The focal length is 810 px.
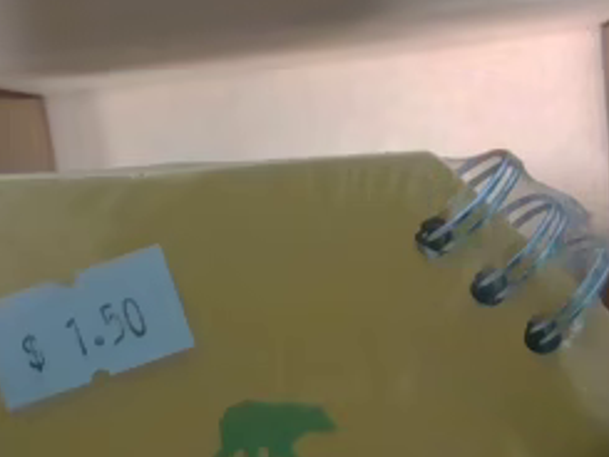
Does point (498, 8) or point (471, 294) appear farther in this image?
point (498, 8)

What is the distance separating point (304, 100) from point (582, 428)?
0.180 meters

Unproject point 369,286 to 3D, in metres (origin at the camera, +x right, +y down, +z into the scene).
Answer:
(0.007, 0.006, 0.090)

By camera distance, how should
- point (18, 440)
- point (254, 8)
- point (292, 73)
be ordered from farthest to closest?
point (292, 73), point (254, 8), point (18, 440)

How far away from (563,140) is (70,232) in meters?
0.214

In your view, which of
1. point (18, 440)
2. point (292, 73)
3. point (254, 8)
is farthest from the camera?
point (292, 73)

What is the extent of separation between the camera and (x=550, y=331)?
0.092 metres

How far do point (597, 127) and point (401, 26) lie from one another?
12.5 cm

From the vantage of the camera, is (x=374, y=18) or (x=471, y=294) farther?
(x=374, y=18)

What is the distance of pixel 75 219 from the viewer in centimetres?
8.7

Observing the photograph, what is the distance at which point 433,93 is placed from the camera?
0.261 metres

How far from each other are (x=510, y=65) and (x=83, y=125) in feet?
0.454

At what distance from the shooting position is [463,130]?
26.3 centimetres

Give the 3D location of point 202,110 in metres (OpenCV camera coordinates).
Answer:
(-0.033, -0.038, 0.255)

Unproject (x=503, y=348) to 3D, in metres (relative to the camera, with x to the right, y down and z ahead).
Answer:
(0.022, 0.013, 0.092)

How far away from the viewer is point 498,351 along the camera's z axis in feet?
0.301

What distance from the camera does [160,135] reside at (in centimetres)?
25.5

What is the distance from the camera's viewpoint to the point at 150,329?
8.8 cm

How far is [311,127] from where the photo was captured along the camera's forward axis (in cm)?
25.9

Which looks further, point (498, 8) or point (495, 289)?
point (498, 8)

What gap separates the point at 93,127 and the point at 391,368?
0.611 ft

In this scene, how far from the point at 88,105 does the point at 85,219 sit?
17.6 centimetres

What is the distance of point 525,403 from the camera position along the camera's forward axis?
92mm
